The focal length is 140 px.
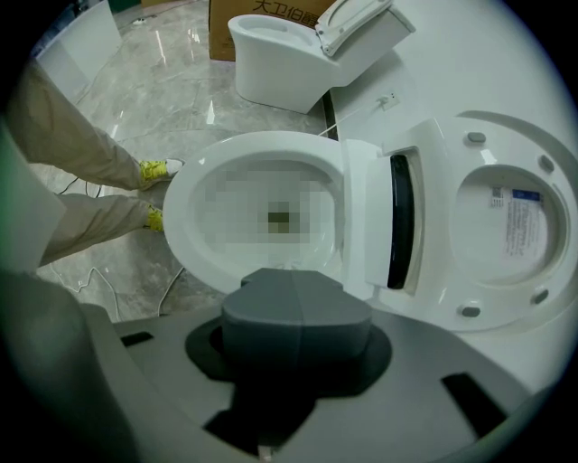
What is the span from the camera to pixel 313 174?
36.6cm

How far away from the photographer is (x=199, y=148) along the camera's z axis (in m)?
0.521

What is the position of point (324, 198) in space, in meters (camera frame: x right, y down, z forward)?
(0.118, -0.094, 0.417)

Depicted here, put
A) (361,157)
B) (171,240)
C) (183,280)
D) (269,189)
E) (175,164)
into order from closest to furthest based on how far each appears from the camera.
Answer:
1. (171,240)
2. (361,157)
3. (269,189)
4. (175,164)
5. (183,280)

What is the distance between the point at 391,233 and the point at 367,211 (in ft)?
0.237

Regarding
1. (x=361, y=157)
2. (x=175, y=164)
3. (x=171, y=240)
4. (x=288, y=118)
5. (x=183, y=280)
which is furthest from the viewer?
(x=288, y=118)

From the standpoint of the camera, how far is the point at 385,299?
0.836 ft

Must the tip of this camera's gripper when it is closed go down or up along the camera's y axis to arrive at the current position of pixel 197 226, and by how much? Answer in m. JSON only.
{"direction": "up", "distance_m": 0.056}

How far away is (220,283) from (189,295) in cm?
49.5

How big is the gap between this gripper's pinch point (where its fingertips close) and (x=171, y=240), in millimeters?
211

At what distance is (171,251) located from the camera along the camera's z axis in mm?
493

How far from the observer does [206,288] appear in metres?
0.547

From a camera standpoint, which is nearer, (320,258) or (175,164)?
(320,258)

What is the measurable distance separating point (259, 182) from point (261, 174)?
0.024 metres

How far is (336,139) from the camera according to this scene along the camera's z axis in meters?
0.695

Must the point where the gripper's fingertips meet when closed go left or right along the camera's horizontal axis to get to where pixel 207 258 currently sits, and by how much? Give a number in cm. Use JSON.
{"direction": "left", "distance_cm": 13.3}

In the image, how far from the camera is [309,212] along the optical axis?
1.480 ft

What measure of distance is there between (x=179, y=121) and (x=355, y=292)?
1.004 meters

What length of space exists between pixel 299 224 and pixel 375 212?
26.1 centimetres

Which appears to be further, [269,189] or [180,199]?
[269,189]

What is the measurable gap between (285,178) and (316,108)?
0.774m

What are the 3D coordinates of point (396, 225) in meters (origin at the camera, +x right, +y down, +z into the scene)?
(0.225, -0.006, 0.236)

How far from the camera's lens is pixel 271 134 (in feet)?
0.798

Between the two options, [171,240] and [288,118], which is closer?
[171,240]

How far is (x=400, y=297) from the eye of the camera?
0.227 meters

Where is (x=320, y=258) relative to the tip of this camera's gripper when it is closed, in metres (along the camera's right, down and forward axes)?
(0.108, 0.038, 0.299)

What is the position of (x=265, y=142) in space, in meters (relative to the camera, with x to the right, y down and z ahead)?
(-0.043, -0.168, 0.239)
